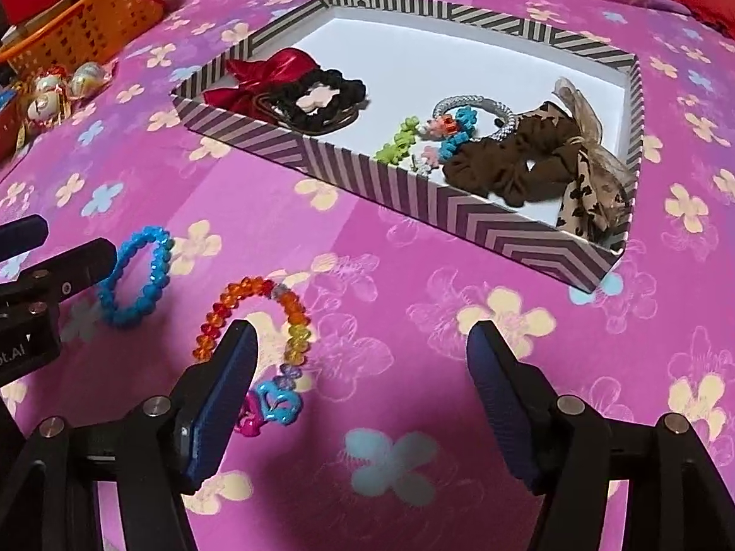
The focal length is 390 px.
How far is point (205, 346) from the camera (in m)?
0.179
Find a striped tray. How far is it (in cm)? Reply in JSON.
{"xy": [533, 243], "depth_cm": 16.8}
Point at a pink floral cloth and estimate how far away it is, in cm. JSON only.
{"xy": [400, 525], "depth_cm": 12.1}
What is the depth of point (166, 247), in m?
0.223
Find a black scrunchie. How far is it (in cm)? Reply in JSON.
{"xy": [284, 106], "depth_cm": 26.3}
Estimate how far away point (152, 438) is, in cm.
6.3
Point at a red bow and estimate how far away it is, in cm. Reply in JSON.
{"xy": [256, 75], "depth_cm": 29.9}
